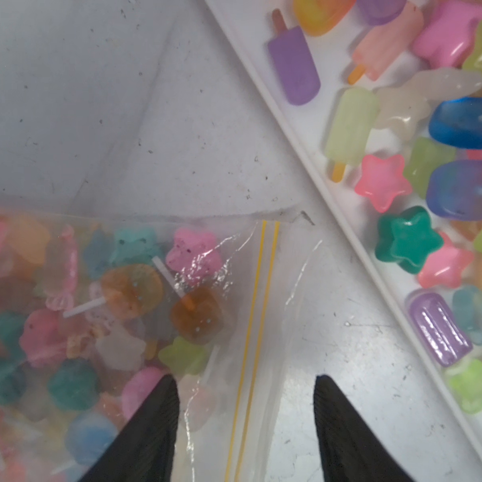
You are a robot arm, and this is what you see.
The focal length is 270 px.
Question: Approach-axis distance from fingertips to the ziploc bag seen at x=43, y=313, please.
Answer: That'd be 3.0cm.

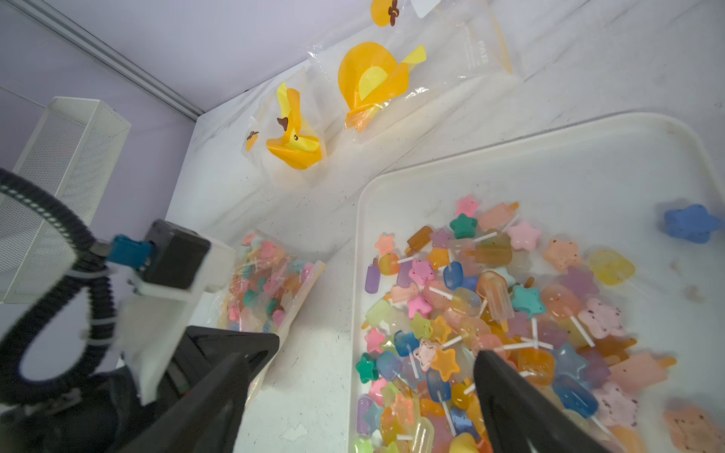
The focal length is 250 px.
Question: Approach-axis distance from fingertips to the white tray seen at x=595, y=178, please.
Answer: That'd be 13.3cm.

